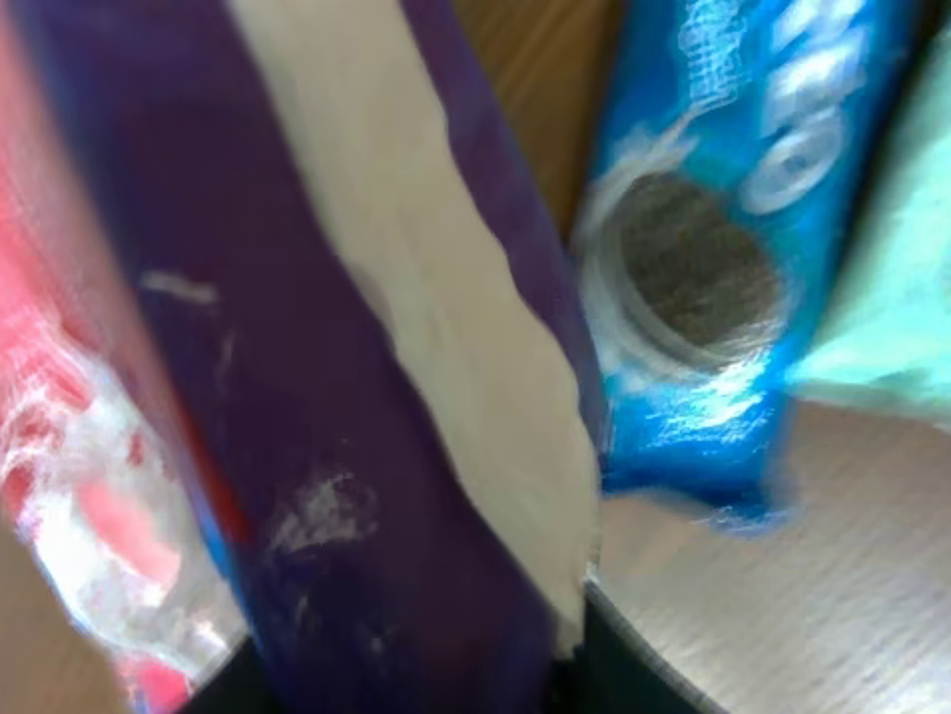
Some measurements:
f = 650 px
Q: Gripper needs to go left or right to reach the pale green packet at (938, 338)?
A: Right.
Q: Please give the horizontal and the vertical move that line up the jaws with the blue packet at (752, 78). Measure in centimeters.
A: 7.6 cm right, then 6.8 cm up.
Q: what is distance of the pale green packet at (938, 338) to the camera
Measure in centimeters.
A: 13.9 cm.
Q: How far in front of the tool tip does the blue packet at (752, 78) sit along the approach axis, ignoring sideways offset? Measure in centimeters.
A: 8.9 cm.
